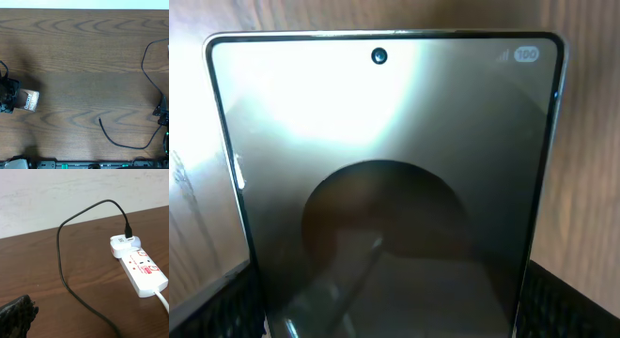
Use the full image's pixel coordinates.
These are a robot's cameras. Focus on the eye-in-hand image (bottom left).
From fingertips to the thin black charger seen at 58,253, what's the distance?
Options: 165 mm | 350 mm
350 mm
To center the gripper on the narrow white power strip seen at 145,267, go left or right?
Options: left | right
right
How far must the end effector move forward until its tips are level with the narrow white power strip seen at 145,267?
Options: 299 mm | 198 mm | 451 mm | 681 mm
198 mm
